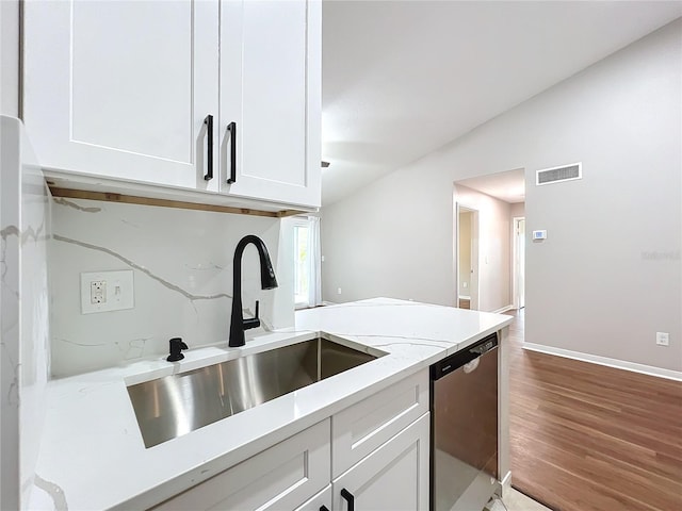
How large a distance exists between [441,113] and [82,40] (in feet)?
12.8

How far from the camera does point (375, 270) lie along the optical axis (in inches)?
230

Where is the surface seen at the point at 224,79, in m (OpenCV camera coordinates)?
(-0.32, -0.48, 0.83)

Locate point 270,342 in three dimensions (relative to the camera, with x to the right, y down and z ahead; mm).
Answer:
(-275, 337, 1178)

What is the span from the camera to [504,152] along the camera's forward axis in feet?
13.2

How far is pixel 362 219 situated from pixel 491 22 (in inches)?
147

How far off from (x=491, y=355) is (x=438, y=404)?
50 centimetres

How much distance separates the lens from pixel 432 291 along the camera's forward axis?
16.1 ft

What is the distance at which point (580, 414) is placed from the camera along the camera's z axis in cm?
223

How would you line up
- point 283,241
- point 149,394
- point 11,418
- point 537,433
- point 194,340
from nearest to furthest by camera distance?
point 11,418, point 149,394, point 194,340, point 283,241, point 537,433

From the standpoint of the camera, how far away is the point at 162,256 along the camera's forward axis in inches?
40.8

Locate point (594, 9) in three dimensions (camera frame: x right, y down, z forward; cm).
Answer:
(224, -218, 269)

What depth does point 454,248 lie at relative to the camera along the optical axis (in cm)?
467

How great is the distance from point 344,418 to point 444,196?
4464mm

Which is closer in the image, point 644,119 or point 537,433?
point 537,433

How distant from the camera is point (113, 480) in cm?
45

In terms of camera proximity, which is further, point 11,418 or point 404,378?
point 404,378

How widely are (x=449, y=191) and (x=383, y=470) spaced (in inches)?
173

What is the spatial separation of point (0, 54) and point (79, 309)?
0.66 m

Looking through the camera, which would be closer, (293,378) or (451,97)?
(293,378)

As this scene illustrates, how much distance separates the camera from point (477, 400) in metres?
1.27

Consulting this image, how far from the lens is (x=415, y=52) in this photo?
9.25 feet

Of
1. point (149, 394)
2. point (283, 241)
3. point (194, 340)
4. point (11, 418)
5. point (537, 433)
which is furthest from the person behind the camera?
point (537, 433)
